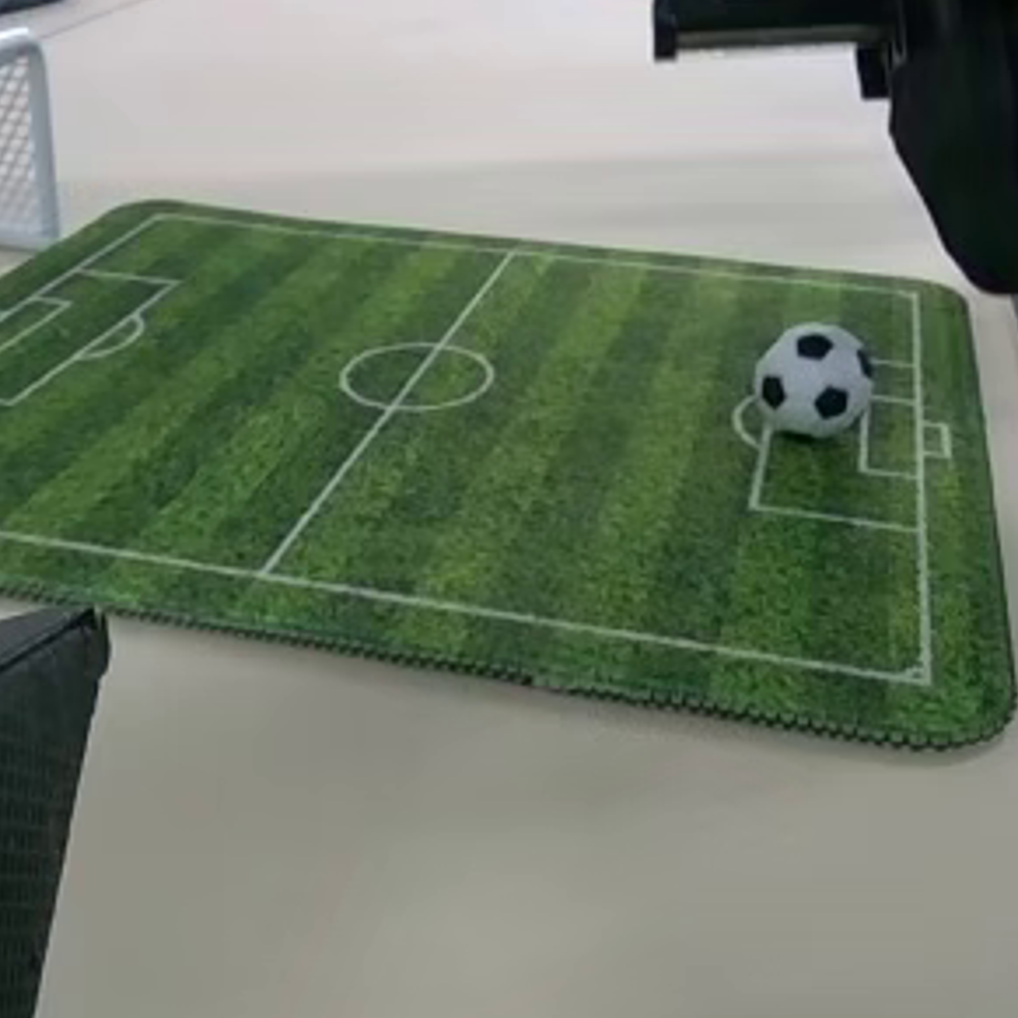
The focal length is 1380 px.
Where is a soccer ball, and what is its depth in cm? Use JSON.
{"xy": [813, 379], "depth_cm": 26.6}
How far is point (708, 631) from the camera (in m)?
0.216
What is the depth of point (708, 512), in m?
0.249
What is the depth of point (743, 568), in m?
0.232
